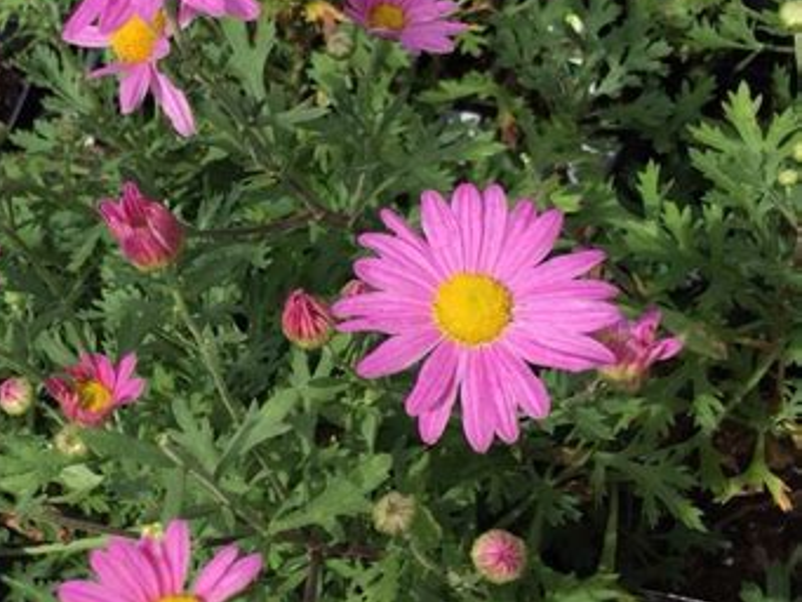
sensor-to-flower bud seen at (x=144, y=229) distance: 39.1cm
sensor-to-surface at (x=539, y=325) distance: 38.2cm
estimated depth of the surface at (x=497, y=400): 37.5cm
